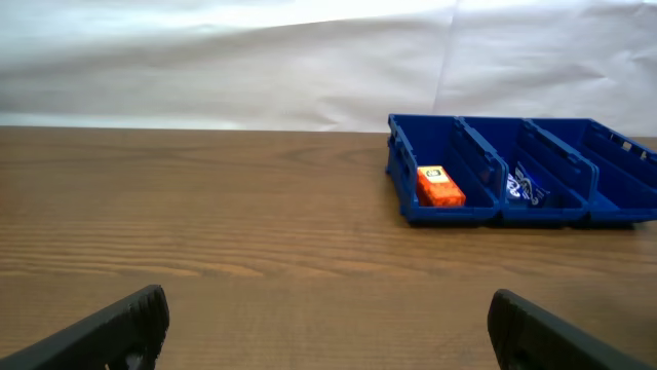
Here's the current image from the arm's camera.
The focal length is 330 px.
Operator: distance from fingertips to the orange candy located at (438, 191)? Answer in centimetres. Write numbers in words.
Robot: Thirty-one centimetres.
